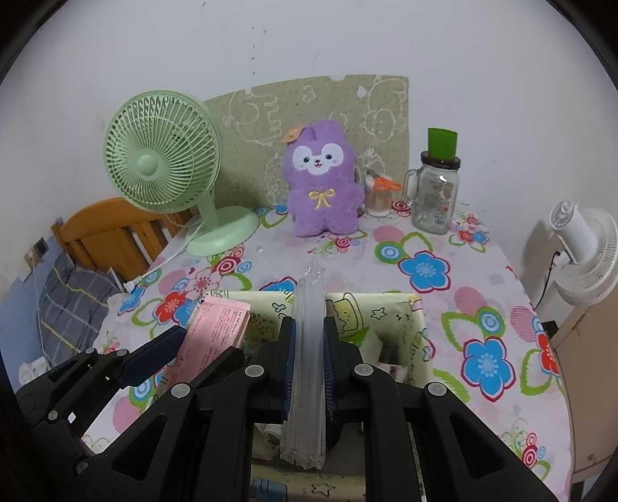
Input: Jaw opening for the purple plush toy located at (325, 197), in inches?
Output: 4.6 in
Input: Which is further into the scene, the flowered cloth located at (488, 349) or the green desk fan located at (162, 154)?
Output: the green desk fan
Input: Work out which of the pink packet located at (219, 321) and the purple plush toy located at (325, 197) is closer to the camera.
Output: the pink packet
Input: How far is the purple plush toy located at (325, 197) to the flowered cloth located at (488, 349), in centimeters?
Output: 33.8 cm
